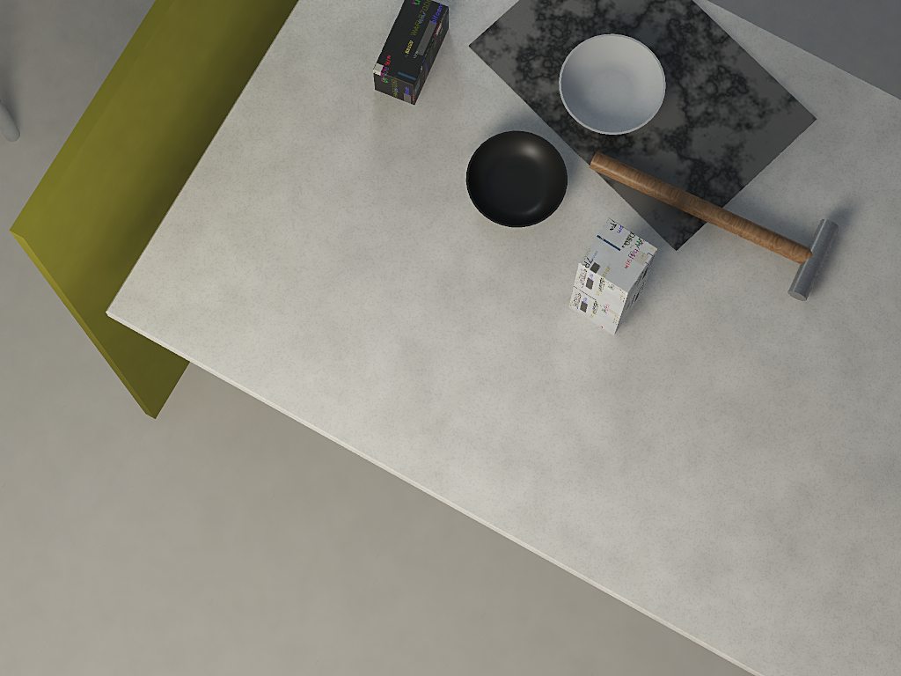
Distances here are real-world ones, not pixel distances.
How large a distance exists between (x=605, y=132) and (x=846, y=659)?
0.76 meters

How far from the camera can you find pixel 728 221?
2.69 m

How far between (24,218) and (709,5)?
994 mm

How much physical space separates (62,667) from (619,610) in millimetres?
940

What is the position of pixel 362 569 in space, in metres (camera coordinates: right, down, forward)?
(-0.150, 0.391, 3.424)

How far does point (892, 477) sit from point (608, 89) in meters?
0.64

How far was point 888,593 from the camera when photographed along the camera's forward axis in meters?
2.60

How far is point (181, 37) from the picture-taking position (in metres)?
2.58

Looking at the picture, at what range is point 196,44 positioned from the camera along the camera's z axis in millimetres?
2652

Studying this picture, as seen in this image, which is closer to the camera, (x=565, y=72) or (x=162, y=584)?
(x=565, y=72)

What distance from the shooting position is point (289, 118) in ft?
9.03

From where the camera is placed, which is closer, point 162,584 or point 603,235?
point 603,235

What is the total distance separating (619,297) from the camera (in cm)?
250.1

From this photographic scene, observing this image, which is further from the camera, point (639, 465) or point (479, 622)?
point (479, 622)

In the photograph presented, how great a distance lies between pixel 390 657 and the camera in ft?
11.12

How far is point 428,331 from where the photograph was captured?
8.795 feet

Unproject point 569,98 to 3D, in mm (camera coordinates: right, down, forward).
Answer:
(161, -324, 2737)
